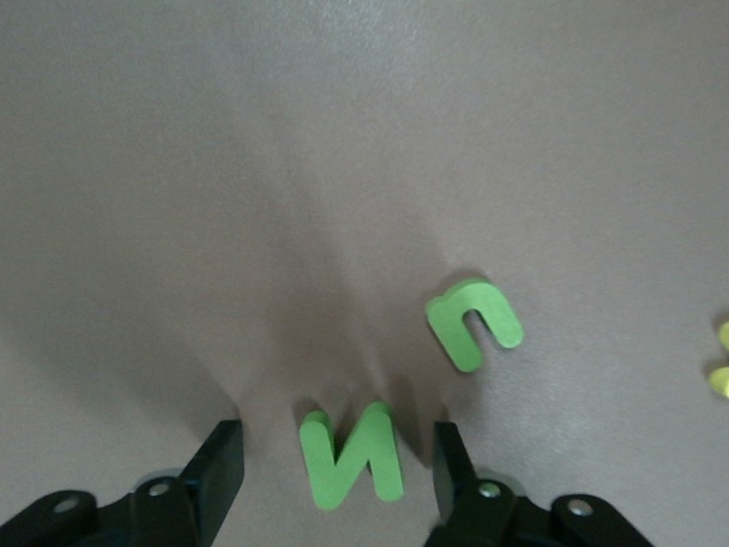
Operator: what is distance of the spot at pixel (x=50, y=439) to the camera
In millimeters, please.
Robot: 155
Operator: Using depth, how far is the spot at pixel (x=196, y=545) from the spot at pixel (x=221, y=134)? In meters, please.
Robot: 0.107
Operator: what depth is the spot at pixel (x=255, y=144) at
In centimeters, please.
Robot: 13.9
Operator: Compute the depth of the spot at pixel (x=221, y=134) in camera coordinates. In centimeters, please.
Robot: 13.9
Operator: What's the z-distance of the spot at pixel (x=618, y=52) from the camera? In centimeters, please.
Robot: 13.3
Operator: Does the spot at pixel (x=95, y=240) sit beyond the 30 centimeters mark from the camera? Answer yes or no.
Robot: no
